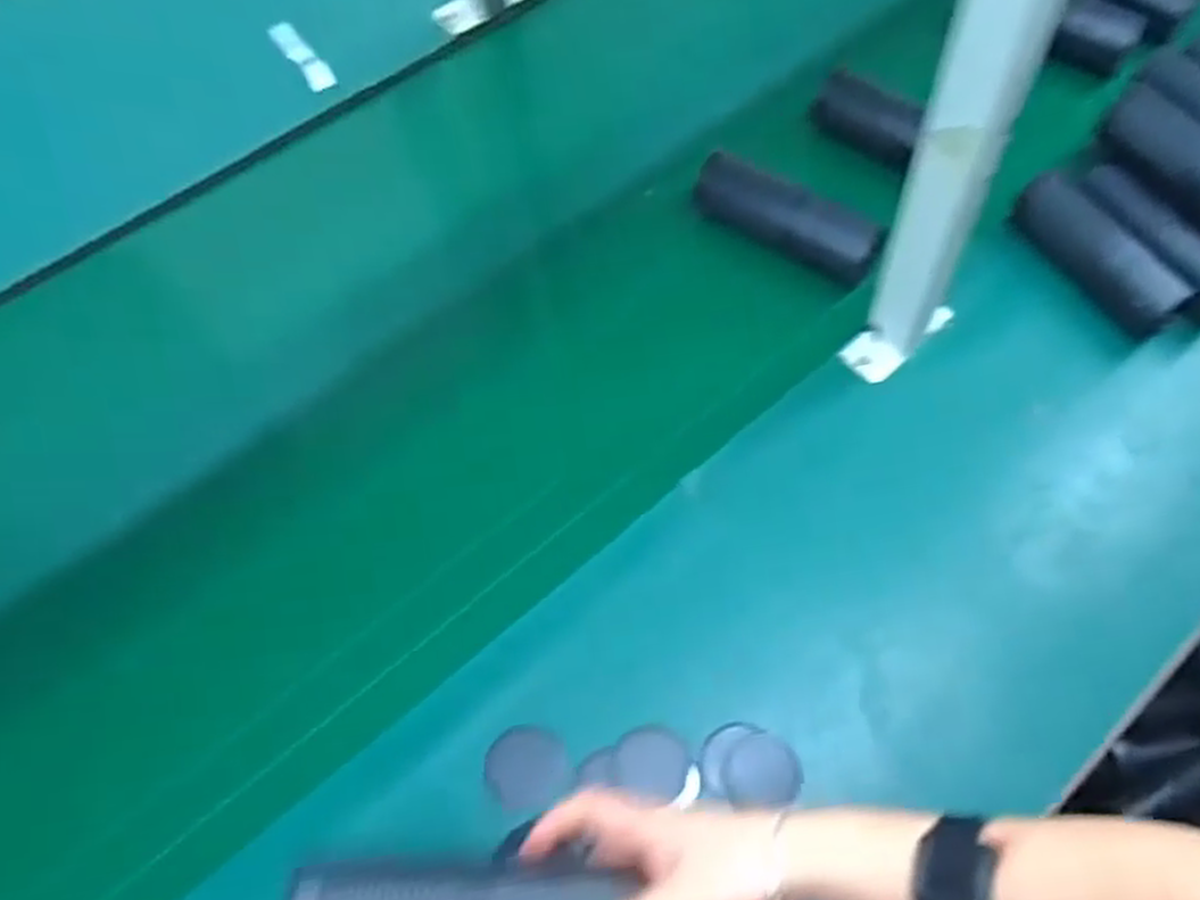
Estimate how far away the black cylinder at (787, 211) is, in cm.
76.0
